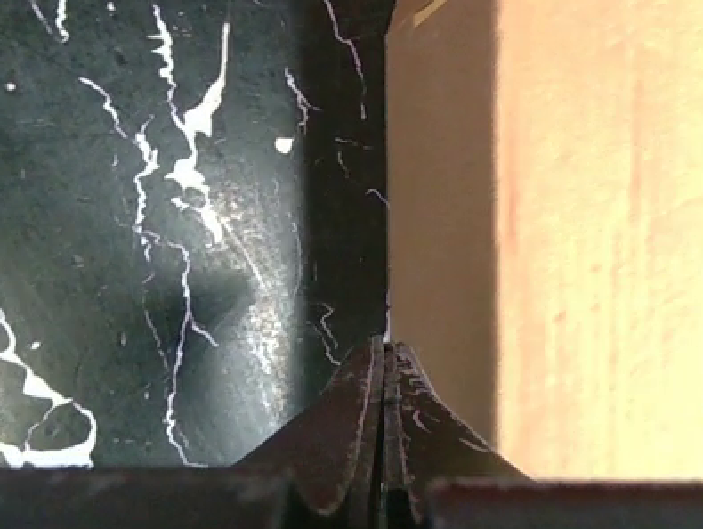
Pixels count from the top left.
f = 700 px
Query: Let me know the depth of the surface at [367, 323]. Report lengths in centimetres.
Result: 23.0 centimetres
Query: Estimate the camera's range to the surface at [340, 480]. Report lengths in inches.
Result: 3.0 inches
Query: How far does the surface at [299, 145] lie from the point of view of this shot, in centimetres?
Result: 21.8 centimetres
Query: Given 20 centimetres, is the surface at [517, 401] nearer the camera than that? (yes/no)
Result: Yes
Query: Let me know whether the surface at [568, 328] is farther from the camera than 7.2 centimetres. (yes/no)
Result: Yes
